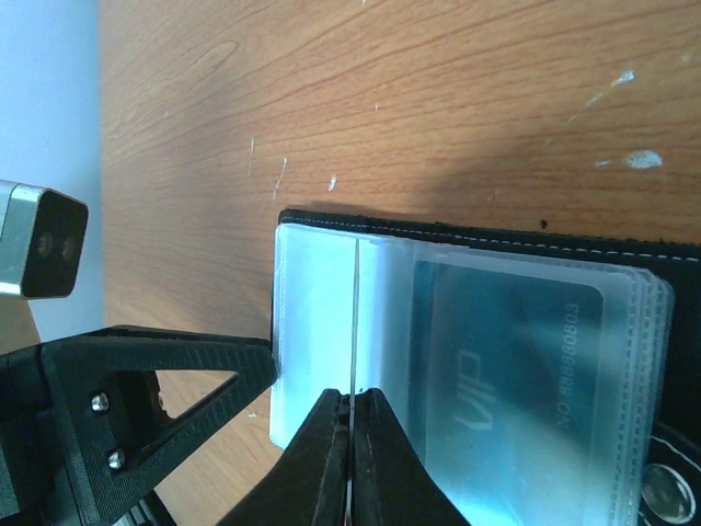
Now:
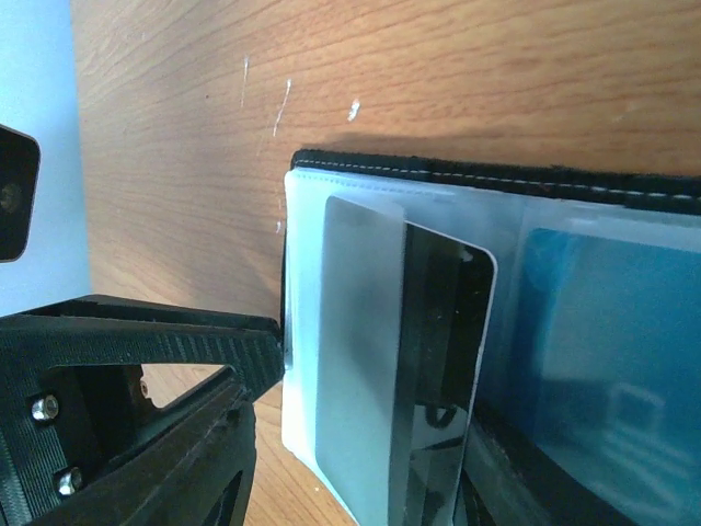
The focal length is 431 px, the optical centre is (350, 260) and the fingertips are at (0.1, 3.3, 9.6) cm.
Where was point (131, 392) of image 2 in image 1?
[152, 403]
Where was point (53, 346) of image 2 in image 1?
[107, 355]
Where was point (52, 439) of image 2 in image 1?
[105, 425]
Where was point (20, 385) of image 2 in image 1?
[84, 383]
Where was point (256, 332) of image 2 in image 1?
[255, 347]
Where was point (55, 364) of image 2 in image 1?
[109, 368]
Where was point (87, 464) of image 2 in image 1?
[127, 447]
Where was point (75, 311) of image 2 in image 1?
[117, 336]
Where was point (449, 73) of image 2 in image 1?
[394, 163]
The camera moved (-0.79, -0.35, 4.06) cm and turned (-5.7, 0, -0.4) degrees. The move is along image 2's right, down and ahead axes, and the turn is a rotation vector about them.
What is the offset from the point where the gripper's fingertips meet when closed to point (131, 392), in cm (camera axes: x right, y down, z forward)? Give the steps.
Match in image 1: (152, 403)
Lens distortion: small
With the camera's turn undone = (152, 403) rotated by (5.7, 0, 0.4) degrees = (157, 355)
Parallax in y = 355 − 392 = -37 px
Pixels from centre = 355 − 260 = 95 px
Depth = (focal length × move down − pixels from centre × move ahead) / parallax = (431 × (-0.35) − 95 × 4.06) / (-37) = (-150.85 − 385.7) / (-37) = -536.55 / (-37) = 14.5 cm
Right of the camera = (x − centre x) × depth / focal length = (131 − 350) × 14.5 / 431 = -7.4 cm
Down from the camera = (y − centre y) × depth / focal length = (392 − 260) × 14.5 / 431 = 4.4 cm
From the fingertips = (right, down, depth) − fingertips = (-7.4, 4.4, 14.5) − (0.1, 3.3, 9.6) = (-7.5, 1.1, 4.9) cm
Would the fingertips close on that exact spot? no
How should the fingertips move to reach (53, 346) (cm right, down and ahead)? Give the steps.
Match in image 1: (107, 355)
Lens distortion: small
With the camera's turn undone = (107, 355) rotated by (5.7, 0, 0.4) degrees = (111, 309)
Parallax in x = 111 − 53 = 58 px
Pixels from centre = 111 − 350 = -239 px
Depth = (focal length × move right − pixels from centre × move ahead) / parallax = (431 × (-0.79) − (-239) × 4.06) / 58 = (-340.49 − (-970.34)) / 58 = 629.85 / 58 = 10.9 cm
Right of the camera = (x − centre x) × depth / focal length = (53 − 350) × 10.9 / 431 = -7.5 cm
Down from the camera = (y − centre y) × depth / focal length = (346 − 260) × 10.9 / 431 = 2.2 cm
From the fingertips = (right, down, depth) − fingertips = (-7.5, 2.2, 10.9) − (0.1, 3.3, 9.6) = (-7.6, -1.1, 1.3) cm
Would the fingertips close on that exact spot? no
